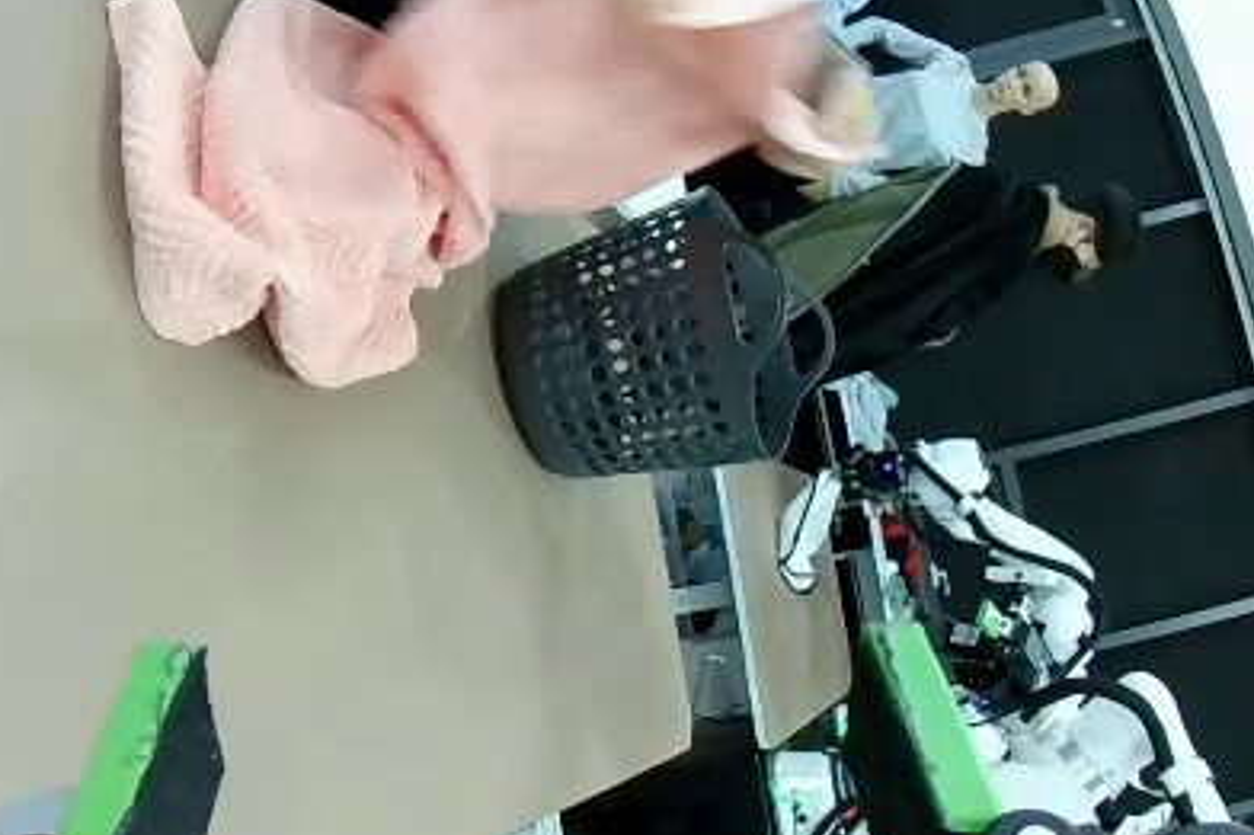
Poking the pale pink towel at (318, 174) so it moves away from the image's vertical centre line: right or left side?
=> Right
Which side of the frame, left or right, holds the pale pink towel at (318, 174)?
=> Left
